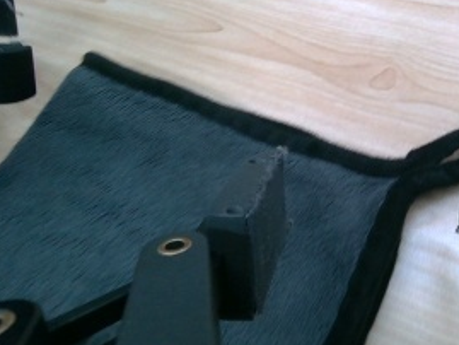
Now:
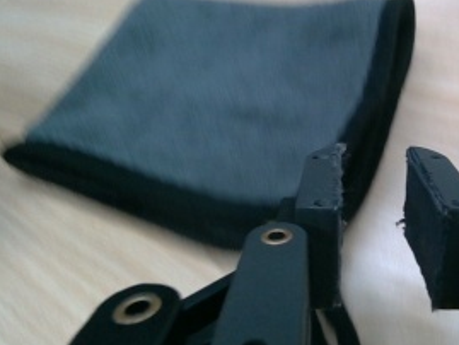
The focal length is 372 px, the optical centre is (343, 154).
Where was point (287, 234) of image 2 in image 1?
on the gripper
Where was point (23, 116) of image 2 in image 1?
out of view
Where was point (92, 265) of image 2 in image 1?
out of view
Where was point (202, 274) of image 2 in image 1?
out of view
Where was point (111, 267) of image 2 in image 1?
out of view
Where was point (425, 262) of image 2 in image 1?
on the gripper
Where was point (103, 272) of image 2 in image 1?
out of view
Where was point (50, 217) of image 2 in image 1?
out of view
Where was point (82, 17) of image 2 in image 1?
out of view
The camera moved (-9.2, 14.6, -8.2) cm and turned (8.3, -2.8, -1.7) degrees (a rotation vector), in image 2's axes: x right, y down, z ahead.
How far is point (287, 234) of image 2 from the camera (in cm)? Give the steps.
Same point in image 1: it moves with the camera, so can't triangulate
Depth by eye ≈ 7.2 cm
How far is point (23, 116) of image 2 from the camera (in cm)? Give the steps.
Same point in image 1: out of view, so can't triangulate
Depth by eye ≈ 24.7 cm
